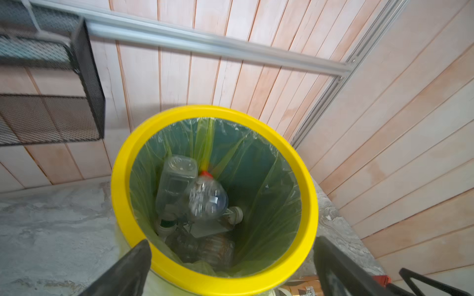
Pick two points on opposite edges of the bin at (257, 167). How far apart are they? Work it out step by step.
True size ≈ 25.2 cm
Edges: (112, 200), (316, 200)
Size in the image = 316 - 112 = 204 px
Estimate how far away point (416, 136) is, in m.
0.492
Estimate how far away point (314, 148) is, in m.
0.780
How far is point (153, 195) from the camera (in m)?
0.285
